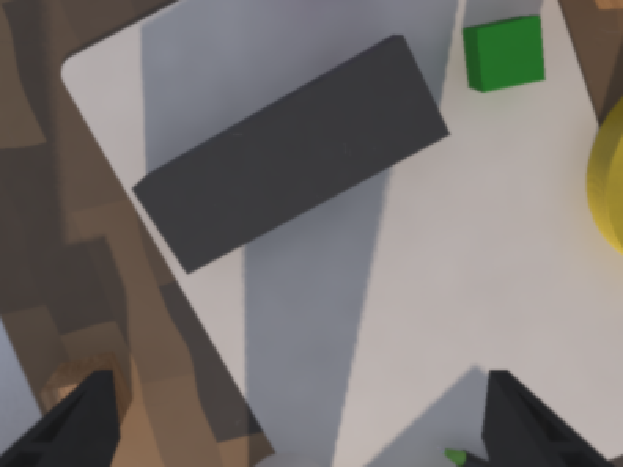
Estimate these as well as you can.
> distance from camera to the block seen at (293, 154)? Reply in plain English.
Around 12 inches.
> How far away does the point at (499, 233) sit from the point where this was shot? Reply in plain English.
Its depth is about 14 inches.
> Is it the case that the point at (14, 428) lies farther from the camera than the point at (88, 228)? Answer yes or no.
yes
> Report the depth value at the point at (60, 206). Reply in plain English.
Estimated at 13 inches.
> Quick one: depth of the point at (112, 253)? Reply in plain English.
Somewhere near 14 inches.
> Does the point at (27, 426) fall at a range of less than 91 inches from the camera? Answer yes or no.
yes
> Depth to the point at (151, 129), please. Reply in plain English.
Estimated at 13 inches.
